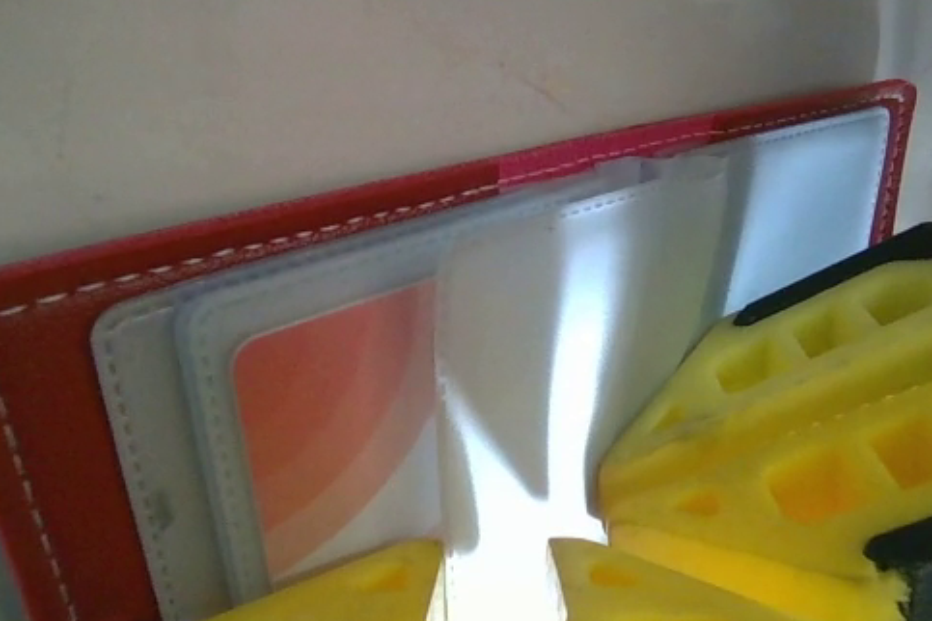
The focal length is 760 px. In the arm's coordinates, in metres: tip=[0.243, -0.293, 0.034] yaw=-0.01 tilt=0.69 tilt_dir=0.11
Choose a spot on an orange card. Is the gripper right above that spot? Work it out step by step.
Orange card: at (340, 421)
Where the gripper would land: (462, 546)
Offset right in the image ~ -0.015 m
Offset up in the image ~ 0.024 m
Image right, in the arm's axes = (cos(yaw), sin(yaw)) = (cos(-0.01), sin(-0.01)) = (1.000, -0.010)
Image up, in the arm's axes = (-sin(yaw), cos(yaw)) = (0.010, 1.000)
Move = offset right * image right + offset up * image up = -0.015 * (1.000, -0.010) + 0.024 * (0.010, 1.000) = (-0.015, 0.024) m
Goal = tip + move = (0.243, -0.293) + (-0.015, 0.024) = (0.228, -0.269) m
Distance to move = sqrt((-0.015)**2 + 0.024**2) = 0.028 m
Lined up (within 0.02 m)? 0.028 >= 0.02, so no
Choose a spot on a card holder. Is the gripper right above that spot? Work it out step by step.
Card holder: at (10, 409)
Where the gripper would land: (462, 546)
Offset right in the image ~ -0.043 m
Offset up in the image ~ 0.035 m
Image right, in the arm's axes = (cos(yaw), sin(yaw)) = (cos(-0.01), sin(-0.01)) = (1.000, -0.010)
Image up, in the arm's axes = (-sin(yaw), cos(yaw)) = (0.010, 1.000)
Move = offset right * image right + offset up * image up = -0.043 * (1.000, -0.010) + 0.035 * (0.010, 1.000) = (-0.043, 0.035) m
Goal = tip + move = (0.243, -0.293) + (-0.043, 0.035) = (0.200, -0.258) m
Distance to move = sqrt((-0.043)**2 + 0.035**2) = 0.055 m
Lined up (within 0.02 m)? 0.055 >= 0.02, so no
